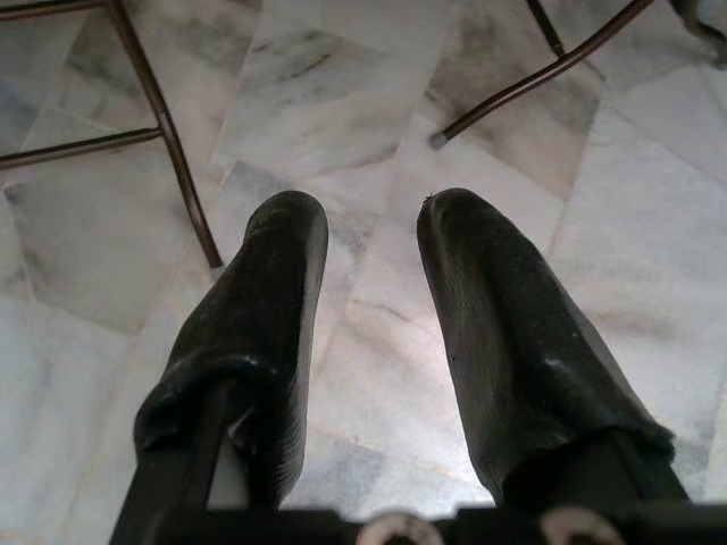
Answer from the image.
What's the 3D distance the spot at (x=155, y=193) to the worktop leg at (x=166, y=135)?
a. 6.4 centimetres b. 15.1 centimetres c. 9.8 centimetres d. 23.2 centimetres
-> b.
What's the 3D distance the spot at (x=34, y=317) to the spot at (x=434, y=143)?
a. 70.8 centimetres b. 32.4 centimetres c. 154.7 centimetres
-> a.
What's the 3D distance the spot at (x=354, y=59) to the spot at (x=135, y=369)?
a. 235.7 centimetres b. 125.7 centimetres c. 35.7 centimetres d. 67.0 centimetres
-> d.
What's the 3D distance the spot at (x=66, y=152) to the spot at (x=414, y=107)?
a. 57.5 centimetres b. 30.6 centimetres
-> a.
Guess how far the worktop leg at (x=166, y=135) is from the lens.
a. 67.5 centimetres b. 43.0 centimetres
-> a.
Depth to the spot at (x=135, y=369), please.
a. 67.1 centimetres b. 45.8 centimetres c. 31.3 centimetres
-> a.
Find the depth of the spot at (x=155, y=193).
a. 785.0 centimetres b. 170.0 centimetres c. 365.3 centimetres d. 79.1 centimetres
-> d.
Does the camera see the spot at (x=34, y=317) at a greater distance than the spot at (x=434, y=143)?
a. Yes b. No
-> b.
